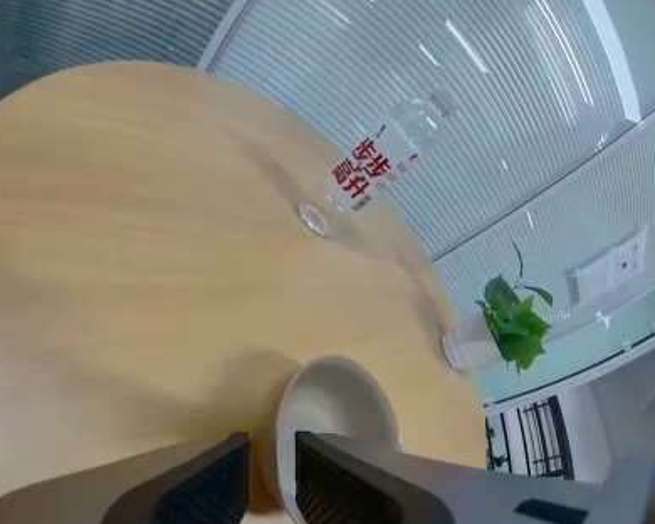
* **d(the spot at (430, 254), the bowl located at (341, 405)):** 39.2 inches.
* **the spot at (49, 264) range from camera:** 3.8 inches.
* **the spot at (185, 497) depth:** 1.8 inches.
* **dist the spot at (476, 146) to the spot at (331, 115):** 18.5 inches.
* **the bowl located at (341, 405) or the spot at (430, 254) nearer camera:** The bowl located at (341, 405).
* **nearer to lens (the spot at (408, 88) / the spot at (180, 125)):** The spot at (180, 125).
